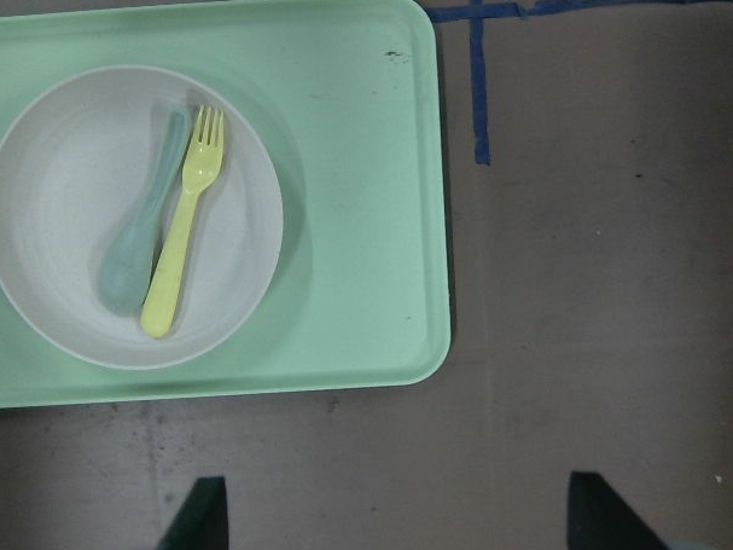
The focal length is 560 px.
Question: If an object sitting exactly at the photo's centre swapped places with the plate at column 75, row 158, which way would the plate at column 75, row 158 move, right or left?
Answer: right

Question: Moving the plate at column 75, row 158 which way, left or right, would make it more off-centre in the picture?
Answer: left

